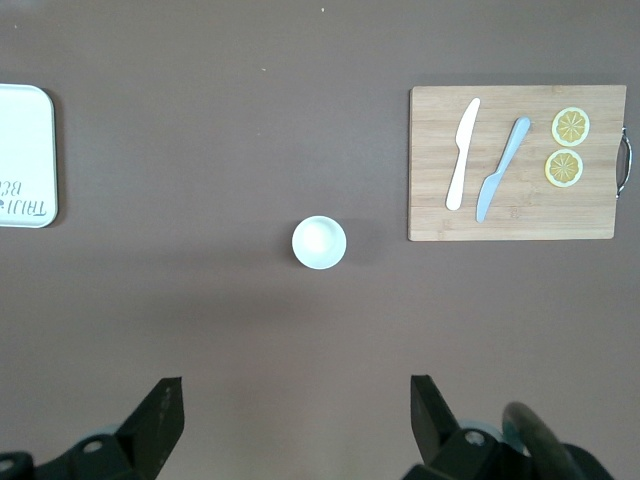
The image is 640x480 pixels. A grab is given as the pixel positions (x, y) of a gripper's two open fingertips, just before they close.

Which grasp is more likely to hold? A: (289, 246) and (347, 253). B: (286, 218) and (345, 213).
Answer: A

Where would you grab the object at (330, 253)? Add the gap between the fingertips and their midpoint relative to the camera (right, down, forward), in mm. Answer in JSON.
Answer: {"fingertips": [[290, 236], [348, 240]], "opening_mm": 90, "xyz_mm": [-5, -5, 605]}

